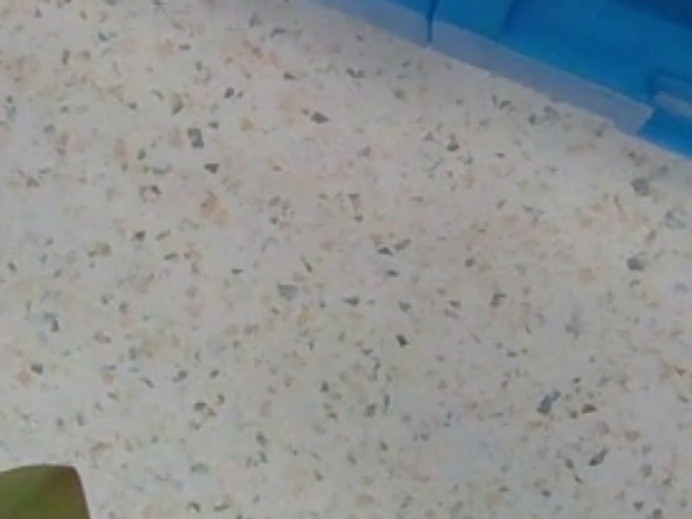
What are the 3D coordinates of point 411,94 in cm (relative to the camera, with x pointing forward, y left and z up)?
(22.1, -1.5, 3.7)

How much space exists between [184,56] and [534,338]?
3.99 inches

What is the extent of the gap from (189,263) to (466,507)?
0.267 feet

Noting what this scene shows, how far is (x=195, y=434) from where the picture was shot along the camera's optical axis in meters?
0.23

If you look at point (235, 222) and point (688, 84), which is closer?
point (688, 84)

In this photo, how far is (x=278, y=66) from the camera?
0.22 metres

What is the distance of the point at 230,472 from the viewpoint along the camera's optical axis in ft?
0.74

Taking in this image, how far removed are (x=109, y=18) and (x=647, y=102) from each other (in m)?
0.13

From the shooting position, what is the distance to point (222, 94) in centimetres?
22.4

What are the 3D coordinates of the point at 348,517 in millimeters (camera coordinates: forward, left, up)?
(223, -1, -56)

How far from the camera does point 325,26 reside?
222 millimetres

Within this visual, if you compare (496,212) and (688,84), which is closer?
(688,84)

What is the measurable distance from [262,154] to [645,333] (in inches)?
3.71

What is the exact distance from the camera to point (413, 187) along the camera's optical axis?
22.1cm

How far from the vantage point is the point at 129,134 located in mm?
226

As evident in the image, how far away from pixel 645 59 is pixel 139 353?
12.8 centimetres

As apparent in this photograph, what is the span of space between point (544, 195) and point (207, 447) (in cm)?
9.3

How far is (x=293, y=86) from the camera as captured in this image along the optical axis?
0.22m

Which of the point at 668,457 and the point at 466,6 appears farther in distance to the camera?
the point at 668,457

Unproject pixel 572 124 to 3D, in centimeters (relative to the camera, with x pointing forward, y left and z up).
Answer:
(21.8, -5.1, 3.0)

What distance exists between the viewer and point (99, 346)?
227 mm
